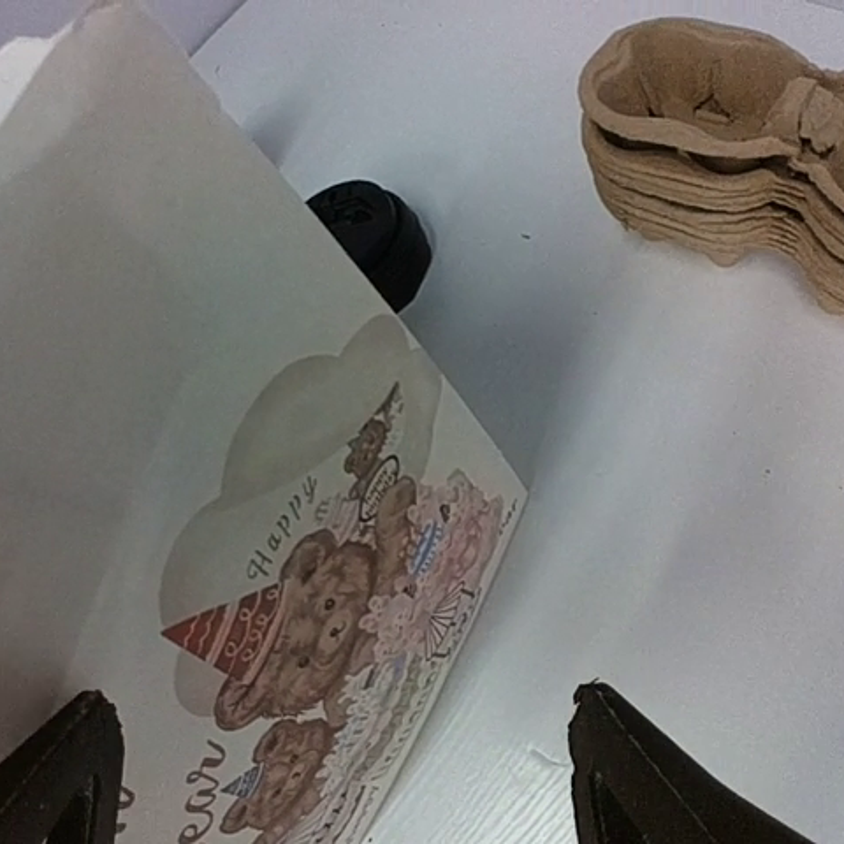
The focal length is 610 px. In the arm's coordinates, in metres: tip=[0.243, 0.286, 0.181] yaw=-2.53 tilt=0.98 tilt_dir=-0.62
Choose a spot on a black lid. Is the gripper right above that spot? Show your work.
Black lid: at (370, 220)
Spot straight below the gripper: (533, 693)
Error right in the image ≈ -0.052 m
Error up in the image ≈ 0.261 m
Image right, in the arm's axes = (cos(yaw), sin(yaw)) = (cos(-2.53), sin(-2.53)) = (-0.819, -0.574)
Image up, in the arm's axes = (-sin(yaw), cos(yaw)) = (0.574, -0.819)
Move = error right × image right + error up × image up = -0.052 × (-0.819, -0.574) + 0.261 × (0.574, -0.819) = (0.192, -0.184) m
Goal = tip + move = (0.243, 0.286) + (0.192, -0.184) = (0.435, 0.102) m
Distance to move = √(0.192² + (-0.184)²) = 0.266 m
Lined up (within 0.02 m)? 0.266 ≥ 0.02, so no
